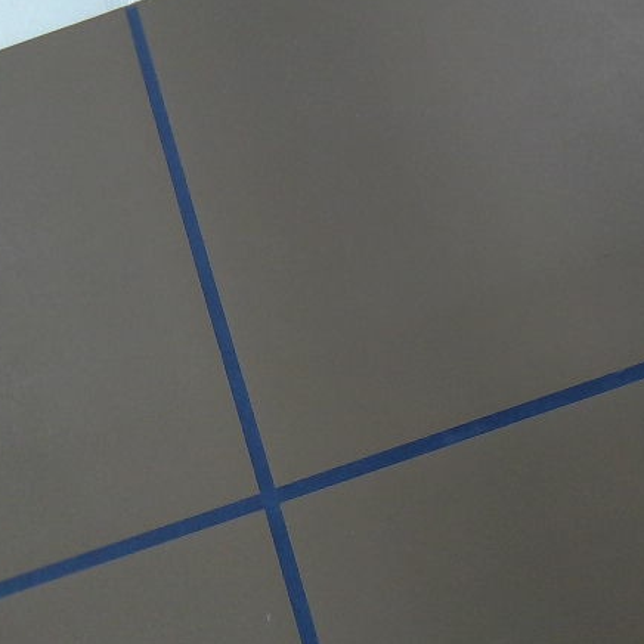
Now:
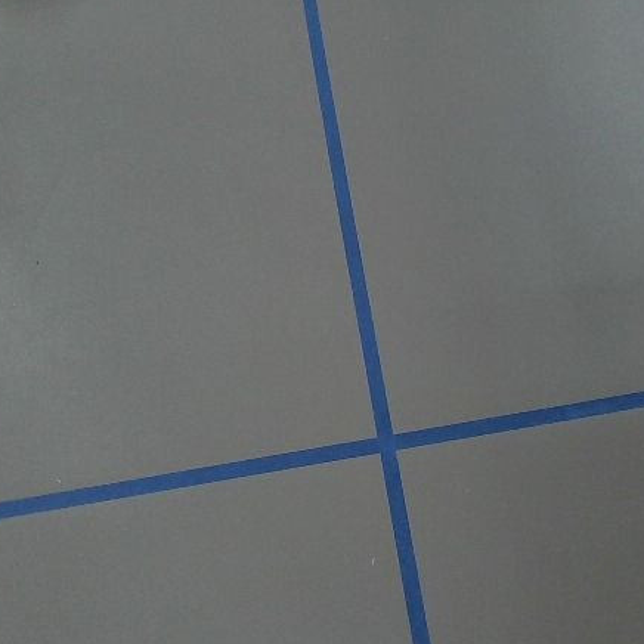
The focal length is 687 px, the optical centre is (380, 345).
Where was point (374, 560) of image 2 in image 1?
[269, 617]
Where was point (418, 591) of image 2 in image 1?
[316, 642]
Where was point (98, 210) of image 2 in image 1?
out of view
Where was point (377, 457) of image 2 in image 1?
[261, 513]
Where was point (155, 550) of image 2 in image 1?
[59, 638]
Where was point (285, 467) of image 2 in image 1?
[174, 537]
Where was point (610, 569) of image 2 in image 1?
[503, 591]
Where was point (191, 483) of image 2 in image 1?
[85, 567]
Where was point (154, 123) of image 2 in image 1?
[12, 213]
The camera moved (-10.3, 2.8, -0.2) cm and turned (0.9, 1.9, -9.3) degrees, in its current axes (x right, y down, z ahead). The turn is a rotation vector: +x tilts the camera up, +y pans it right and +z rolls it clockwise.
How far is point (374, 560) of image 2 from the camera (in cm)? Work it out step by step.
Same point in image 1: (269, 617)
Lens distortion: small
With the camera's turn undone = (269, 617) rotated by (-0.9, -1.9, 9.3) degrees = (201, 608)
Shift in x = 201 - 374 = -173 px
Pixels from centre = 201 - 380 = -179 px
Depth = (focal length * move right - pixels from centre * move ahead) / shift = (687 * (-10.3) - (-179) * (-0.2)) / (-173) = (-7076.1 - 35.8) / (-173) = -7111.9 / (-173) = 41.1 cm
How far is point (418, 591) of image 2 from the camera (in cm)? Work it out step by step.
Same point in image 1: (316, 642)
Lens distortion: small
With the camera's turn undone = (316, 642) rotated by (-0.9, -1.9, 9.3) degrees = (244, 640)
Shift in x = 244 - 418 = -174 px
Pixels from centre = 244 - 380 = -136 px
Depth = (focal length * move right - pixels from centre * move ahead) / shift = (687 * (-10.3) - (-136) * (-0.2)) / (-174) = (-7076.1 - 27.2) / (-174) = -7103.3 / (-174) = 40.8 cm
